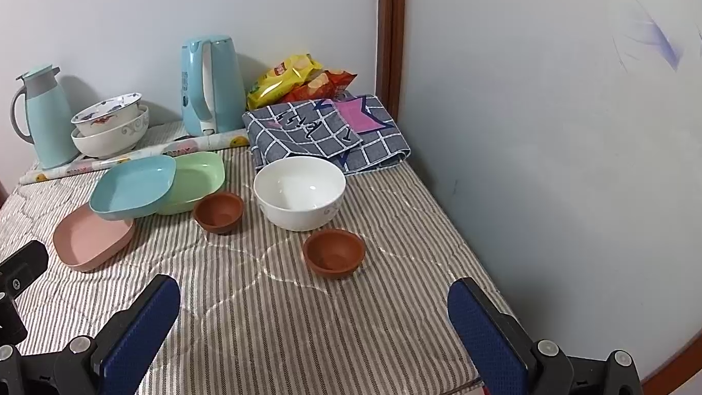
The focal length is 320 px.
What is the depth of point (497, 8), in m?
0.37
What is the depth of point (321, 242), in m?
0.38
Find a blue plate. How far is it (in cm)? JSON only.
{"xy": [132, 188], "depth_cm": 44.8}
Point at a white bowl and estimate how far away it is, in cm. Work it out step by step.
Location: (297, 191)
Edges: (254, 193), (343, 193)
Size in pixels = 343 − 254 = 89 px
Actual size ≈ 11.8 cm
Depth = focal length × actual size ÷ size in pixels = 320 × 11.8 ÷ 89 = 42.4 cm
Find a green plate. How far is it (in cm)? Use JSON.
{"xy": [201, 172], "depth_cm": 53.9}
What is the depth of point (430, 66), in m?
0.61
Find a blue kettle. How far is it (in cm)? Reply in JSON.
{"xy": [212, 80], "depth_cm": 56.5}
